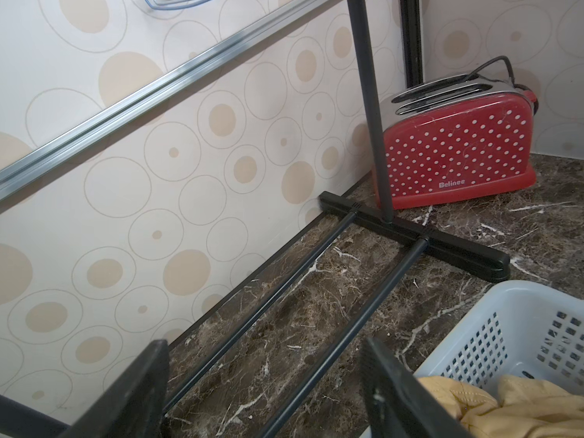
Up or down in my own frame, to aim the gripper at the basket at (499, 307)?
down
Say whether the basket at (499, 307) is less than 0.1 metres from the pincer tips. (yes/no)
no
